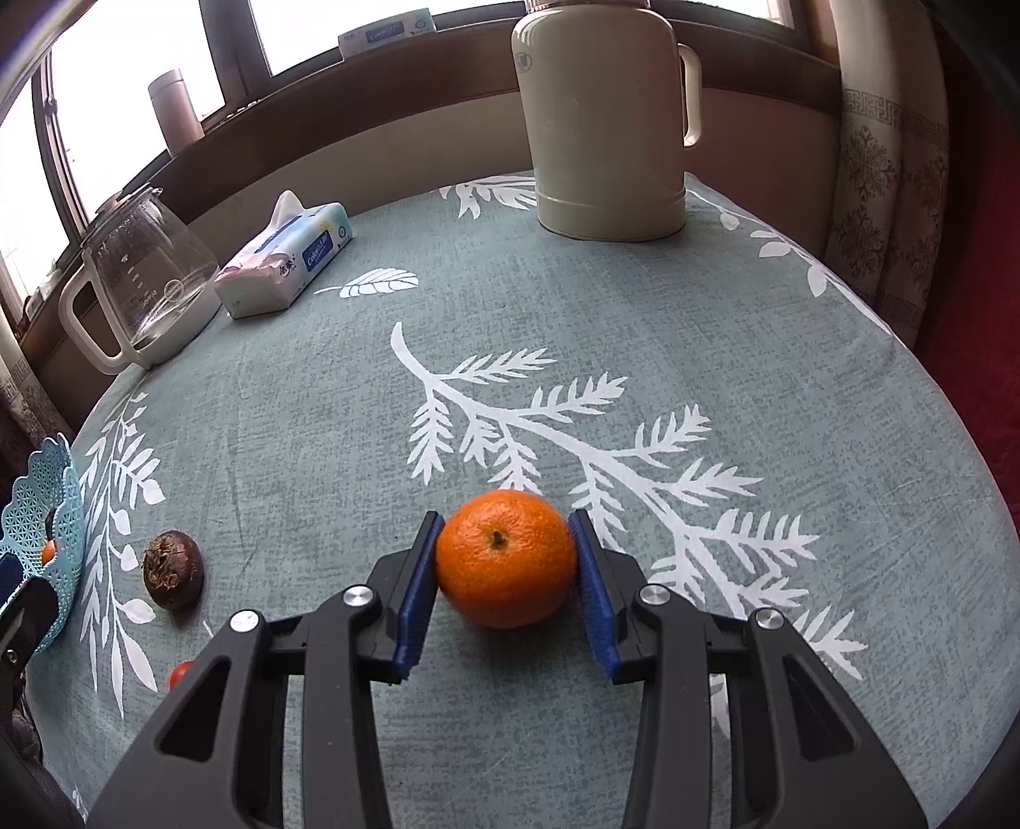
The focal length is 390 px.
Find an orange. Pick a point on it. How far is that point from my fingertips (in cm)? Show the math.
Where the fingertips would meet: pixel (509, 529), depth ~ 12.9 cm
Orange: pixel (504, 551), depth ~ 9.2 cm
Ahead = object depth - fingertip depth = 9.2 - 12.9 = -3.7 cm
Right of the fingertips ~ -0.2 cm
Down from the fingertips ~ -0.5 cm
Distance = sqrt(ahead**2 + right**2 + down**2) = sqrt((-3.7)**2 + (-0.2)**2 + (-0.5)**2) = 3.7 cm
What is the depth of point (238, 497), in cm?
16.3
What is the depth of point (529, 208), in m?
0.321
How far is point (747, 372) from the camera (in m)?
0.154
